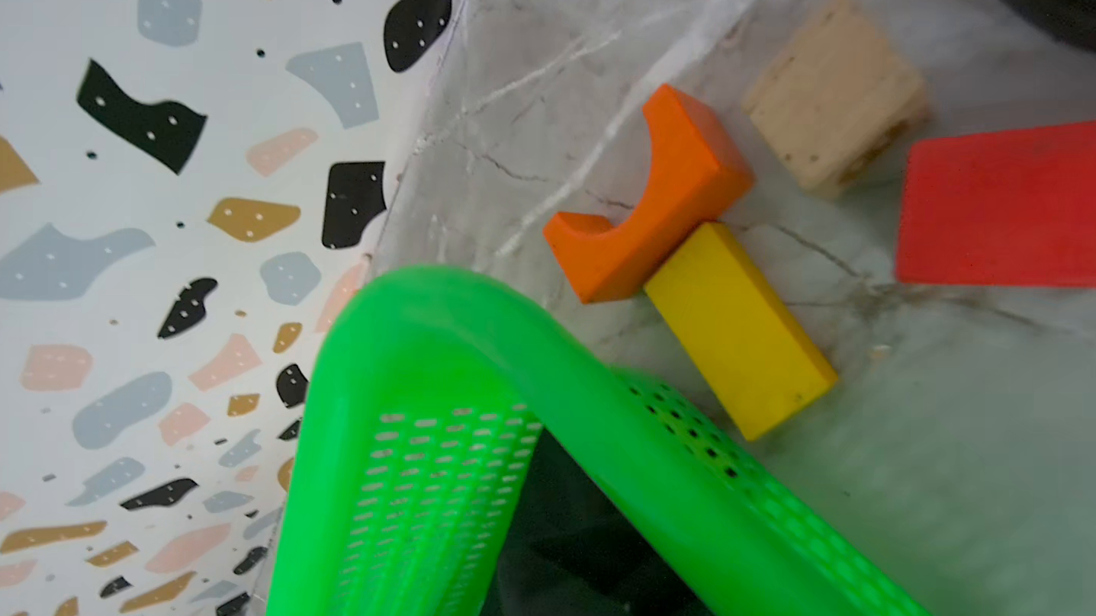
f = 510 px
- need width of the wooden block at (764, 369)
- Around 3.1 centimetres across.
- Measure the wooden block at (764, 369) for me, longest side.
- I'd put the wooden block at (764, 369) at 5.9 centimetres.
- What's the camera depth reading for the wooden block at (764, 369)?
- Somewhere near 15.3 centimetres.
